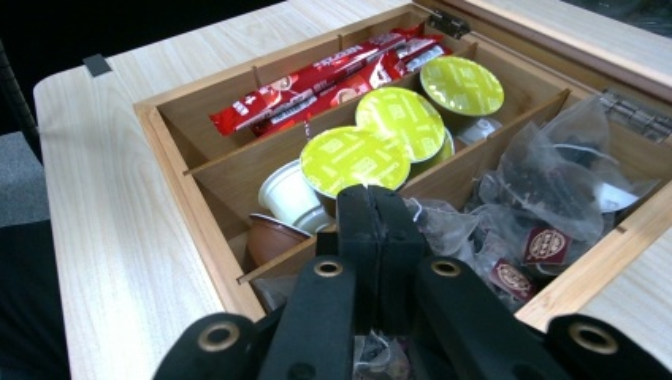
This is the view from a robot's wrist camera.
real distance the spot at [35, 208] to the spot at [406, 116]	51.9 inches
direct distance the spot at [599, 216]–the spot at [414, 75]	5.0 inches
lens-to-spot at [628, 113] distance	7.2 inches
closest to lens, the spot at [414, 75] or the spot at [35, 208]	the spot at [414, 75]
